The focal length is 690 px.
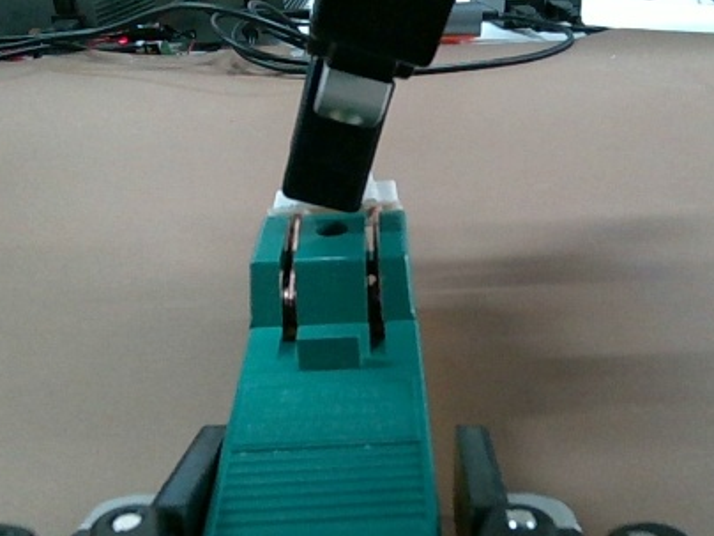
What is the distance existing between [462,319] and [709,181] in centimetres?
16.4

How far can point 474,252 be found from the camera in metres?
0.271

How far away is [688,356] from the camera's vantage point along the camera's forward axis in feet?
0.676

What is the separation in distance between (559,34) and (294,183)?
19.47 inches

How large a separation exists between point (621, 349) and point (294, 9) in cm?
51.3

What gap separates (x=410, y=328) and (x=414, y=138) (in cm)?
23.5

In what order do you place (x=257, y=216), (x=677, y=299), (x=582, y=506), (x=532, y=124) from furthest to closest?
(x=532, y=124) > (x=257, y=216) > (x=677, y=299) > (x=582, y=506)

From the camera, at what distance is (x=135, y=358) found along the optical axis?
22.8 centimetres

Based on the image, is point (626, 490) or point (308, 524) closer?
point (308, 524)

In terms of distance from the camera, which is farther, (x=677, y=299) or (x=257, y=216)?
(x=257, y=216)

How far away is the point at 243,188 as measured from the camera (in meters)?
0.341

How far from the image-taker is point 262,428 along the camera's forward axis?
145 millimetres

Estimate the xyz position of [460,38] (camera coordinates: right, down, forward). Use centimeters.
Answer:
(9.4, -20.9, 60.9)

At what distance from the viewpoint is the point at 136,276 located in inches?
10.76

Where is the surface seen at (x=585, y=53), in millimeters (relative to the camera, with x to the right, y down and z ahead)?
(182, -170, 527)

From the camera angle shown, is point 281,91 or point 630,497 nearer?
point 630,497

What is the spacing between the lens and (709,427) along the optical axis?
180 millimetres

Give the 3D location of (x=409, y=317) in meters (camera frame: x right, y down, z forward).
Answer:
(0.013, 0.012, 0.173)

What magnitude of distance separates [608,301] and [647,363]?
0.035 metres

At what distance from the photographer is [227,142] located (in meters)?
0.399

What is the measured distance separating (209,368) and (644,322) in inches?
5.58

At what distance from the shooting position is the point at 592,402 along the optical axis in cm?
19.2

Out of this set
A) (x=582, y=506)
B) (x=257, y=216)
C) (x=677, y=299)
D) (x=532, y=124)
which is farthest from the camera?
(x=532, y=124)
